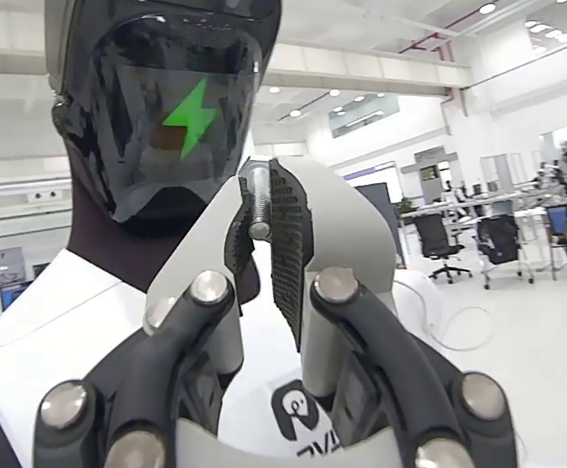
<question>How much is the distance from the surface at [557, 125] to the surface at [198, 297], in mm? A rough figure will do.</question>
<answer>Looks like 7457 mm.</answer>
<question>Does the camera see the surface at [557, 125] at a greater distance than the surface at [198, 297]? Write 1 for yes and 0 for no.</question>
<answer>1</answer>
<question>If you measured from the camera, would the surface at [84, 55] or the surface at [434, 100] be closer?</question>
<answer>The surface at [84, 55], I think.</answer>
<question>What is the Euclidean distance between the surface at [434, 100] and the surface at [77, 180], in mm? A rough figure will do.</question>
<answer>Best guess: 7451 mm.</answer>
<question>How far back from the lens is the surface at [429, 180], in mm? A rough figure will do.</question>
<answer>Estimated at 6401 mm.</answer>
